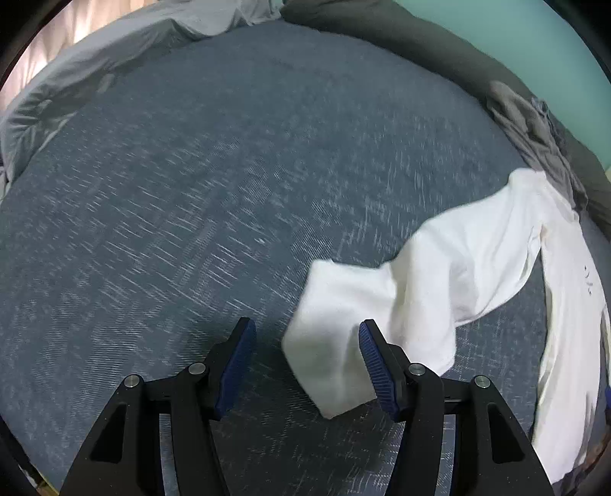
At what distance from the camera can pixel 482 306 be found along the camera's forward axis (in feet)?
0.478

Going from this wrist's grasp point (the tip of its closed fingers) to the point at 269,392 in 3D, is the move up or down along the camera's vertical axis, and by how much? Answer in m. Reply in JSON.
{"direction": "down", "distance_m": 0.038}

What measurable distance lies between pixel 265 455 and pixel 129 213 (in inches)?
7.57

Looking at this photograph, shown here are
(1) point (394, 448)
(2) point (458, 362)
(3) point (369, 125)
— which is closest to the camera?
(1) point (394, 448)

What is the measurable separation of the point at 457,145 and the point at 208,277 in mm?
369

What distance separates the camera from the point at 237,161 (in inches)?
7.14

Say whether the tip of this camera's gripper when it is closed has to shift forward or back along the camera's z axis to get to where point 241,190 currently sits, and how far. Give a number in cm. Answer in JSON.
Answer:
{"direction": "forward", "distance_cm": 3.8}

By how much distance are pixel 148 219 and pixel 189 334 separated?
0.302 feet

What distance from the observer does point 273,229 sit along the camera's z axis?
15.7cm

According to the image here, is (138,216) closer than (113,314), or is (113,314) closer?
(113,314)

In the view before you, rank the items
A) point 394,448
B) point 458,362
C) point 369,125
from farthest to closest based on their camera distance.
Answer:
point 369,125
point 458,362
point 394,448

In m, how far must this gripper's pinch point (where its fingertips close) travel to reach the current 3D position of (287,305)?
0.014

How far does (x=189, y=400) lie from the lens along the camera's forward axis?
0.057 metres

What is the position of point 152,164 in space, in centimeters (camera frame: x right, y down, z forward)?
(-14.1, -8.8, 16.9)

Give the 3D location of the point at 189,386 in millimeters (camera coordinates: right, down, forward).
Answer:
(-38, 42, 63)

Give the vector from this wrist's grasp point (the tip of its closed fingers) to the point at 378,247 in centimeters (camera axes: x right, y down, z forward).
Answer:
(5.3, -4.3, 3.2)

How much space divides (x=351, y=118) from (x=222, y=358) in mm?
277

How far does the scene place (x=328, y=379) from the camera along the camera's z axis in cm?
11.7

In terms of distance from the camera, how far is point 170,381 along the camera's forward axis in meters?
0.069

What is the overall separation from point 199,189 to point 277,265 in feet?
0.291

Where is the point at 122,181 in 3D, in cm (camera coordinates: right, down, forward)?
(-16.6, -7.2, 15.6)

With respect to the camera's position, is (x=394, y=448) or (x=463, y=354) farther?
(x=463, y=354)

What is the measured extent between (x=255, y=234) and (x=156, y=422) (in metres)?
0.124

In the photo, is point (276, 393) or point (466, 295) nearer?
point (276, 393)

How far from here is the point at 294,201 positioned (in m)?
0.171

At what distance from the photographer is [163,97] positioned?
0.219 m

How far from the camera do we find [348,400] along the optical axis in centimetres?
11.2
